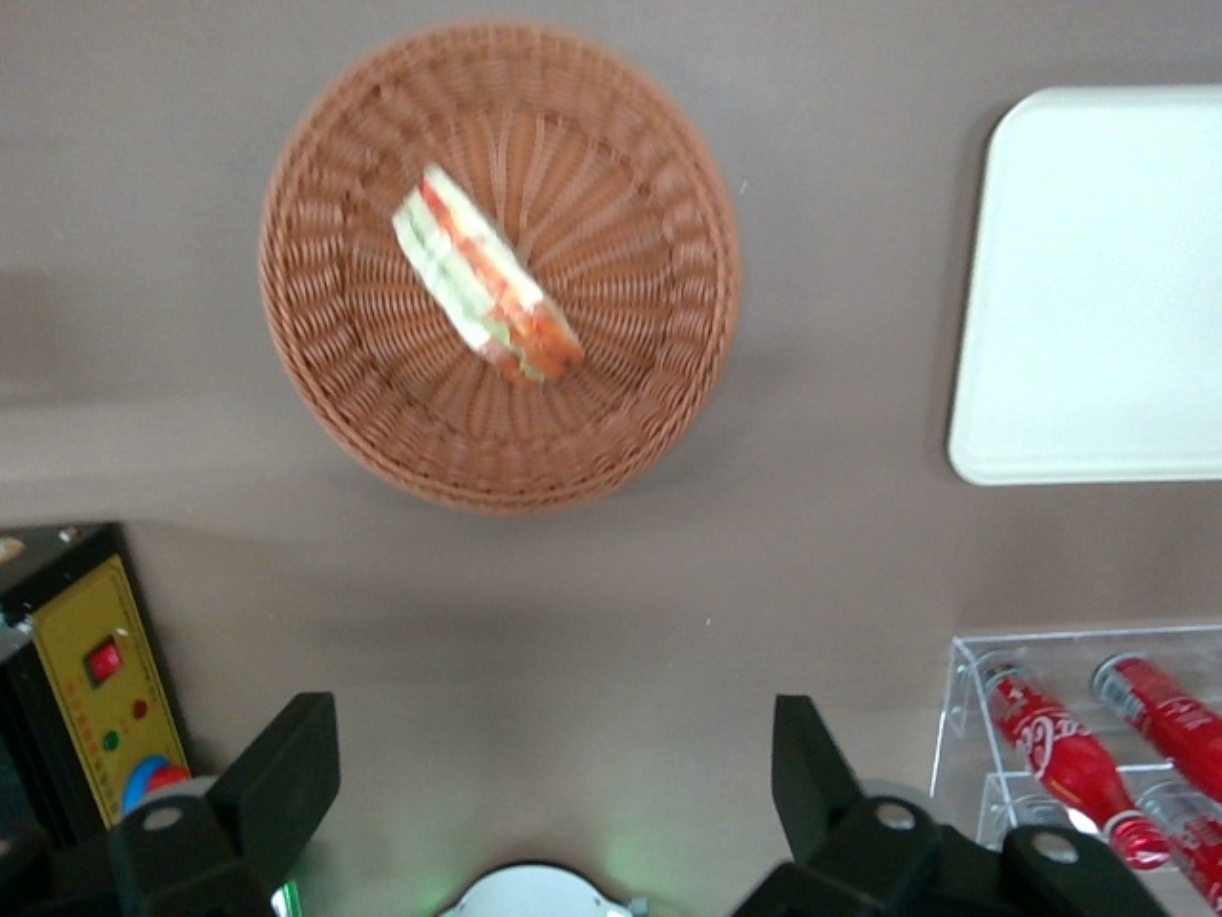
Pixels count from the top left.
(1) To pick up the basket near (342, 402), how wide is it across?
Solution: 29.0 cm
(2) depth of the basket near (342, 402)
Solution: 48.3 cm
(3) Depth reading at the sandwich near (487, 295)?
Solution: 40.4 cm
